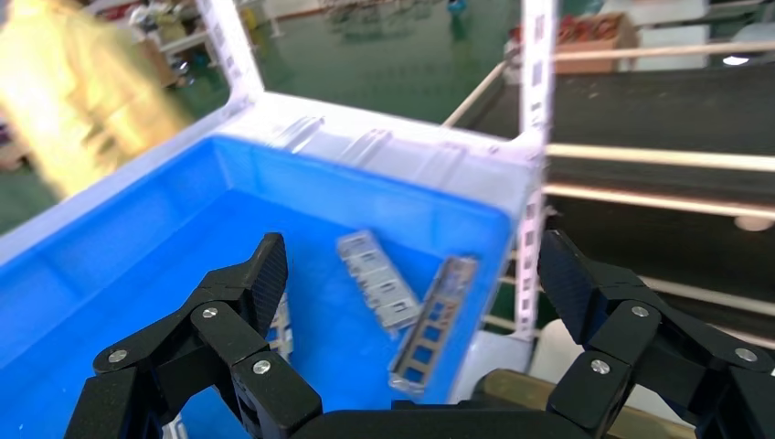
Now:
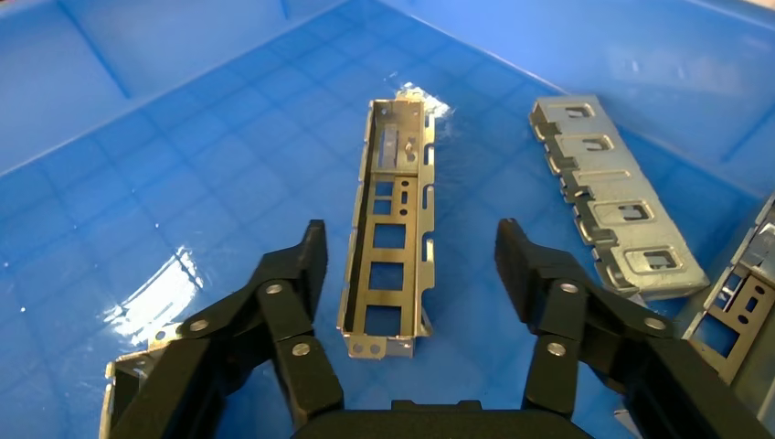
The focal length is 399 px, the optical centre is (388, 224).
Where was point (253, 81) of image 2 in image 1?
[167, 264]
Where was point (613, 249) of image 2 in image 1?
[378, 308]
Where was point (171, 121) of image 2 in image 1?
[115, 303]
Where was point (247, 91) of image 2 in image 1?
[164, 271]
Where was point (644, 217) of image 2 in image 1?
[393, 287]
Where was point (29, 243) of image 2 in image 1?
[29, 409]
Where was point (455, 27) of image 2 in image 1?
[290, 203]
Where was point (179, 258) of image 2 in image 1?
hidden
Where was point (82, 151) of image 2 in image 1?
[52, 339]
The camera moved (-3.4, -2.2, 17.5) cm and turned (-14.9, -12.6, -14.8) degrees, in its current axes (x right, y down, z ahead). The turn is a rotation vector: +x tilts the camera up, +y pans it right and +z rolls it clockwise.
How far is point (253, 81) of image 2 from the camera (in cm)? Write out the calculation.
Match in image 1: (167, 264)
Lens distortion: small
Without the rotation = (167, 264) rotated by (14.9, 12.6, 14.8) degrees = (277, 118)
Parallax in y = 118 - 81 = 37 px
Pixels from centre = 118 - 224 = -106 px
Depth = (focal length * move down - pixels from centre * move ahead) / parallax = (399 * (-2.2) - (-106) * 17.5) / 37 = (-877.8 - (-1855)) / 37 = 977.2 / 37 = 26.4 cm
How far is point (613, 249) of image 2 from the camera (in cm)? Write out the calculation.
Match in image 1: (378, 308)
Lens distortion: small
Without the rotation = (378, 308) rotated by (14.9, 12.6, 14.8) degrees = (458, 210)
Parallax in x = 458 - 613 = -155 px
Pixels from centre = 458 - 388 = 70 px
Depth = (focal length * move right - pixels from centre * move ahead) / parallax = (399 * (-3.4) - 70 * 17.5) / (-155) = (-1356.6 - 1225) / (-155) = -2581.6 / (-155) = 16.7 cm
